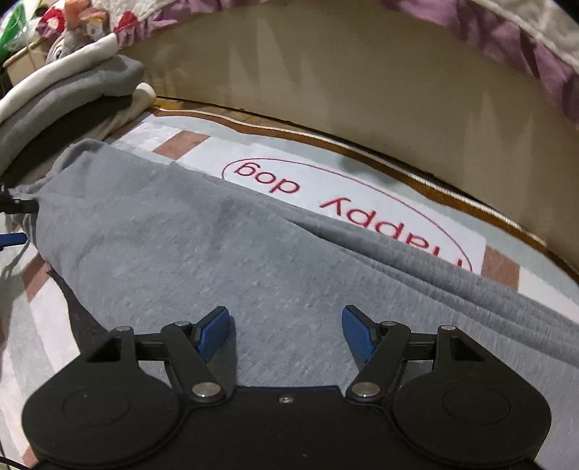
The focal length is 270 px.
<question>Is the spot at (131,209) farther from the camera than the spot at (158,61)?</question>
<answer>No.</answer>
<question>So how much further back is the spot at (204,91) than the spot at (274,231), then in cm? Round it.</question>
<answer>Around 25 cm.</answer>
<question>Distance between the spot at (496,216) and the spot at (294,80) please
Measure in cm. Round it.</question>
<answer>Around 29 cm.</answer>
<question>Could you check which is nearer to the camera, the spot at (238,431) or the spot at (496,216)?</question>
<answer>The spot at (238,431).</answer>
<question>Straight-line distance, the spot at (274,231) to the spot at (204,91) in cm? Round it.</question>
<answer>Around 40 cm.</answer>
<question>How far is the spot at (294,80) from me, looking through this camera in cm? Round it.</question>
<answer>Around 29 cm.</answer>
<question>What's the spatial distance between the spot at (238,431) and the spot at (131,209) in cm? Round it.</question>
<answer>Around 23 cm.</answer>
